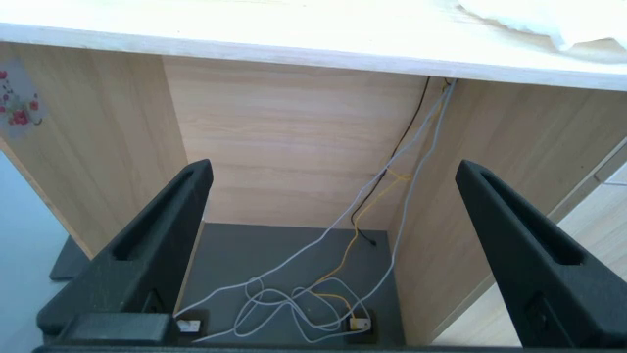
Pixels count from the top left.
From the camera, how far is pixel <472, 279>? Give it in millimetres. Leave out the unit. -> 760
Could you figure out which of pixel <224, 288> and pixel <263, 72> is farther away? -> pixel <224, 288>
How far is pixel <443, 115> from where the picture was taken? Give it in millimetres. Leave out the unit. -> 930
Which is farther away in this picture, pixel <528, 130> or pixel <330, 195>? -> pixel <330, 195>
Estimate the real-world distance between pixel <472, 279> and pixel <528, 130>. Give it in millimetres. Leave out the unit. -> 350
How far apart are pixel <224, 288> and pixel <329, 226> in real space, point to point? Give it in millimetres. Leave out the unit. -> 461
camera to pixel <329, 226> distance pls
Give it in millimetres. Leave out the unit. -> 1358
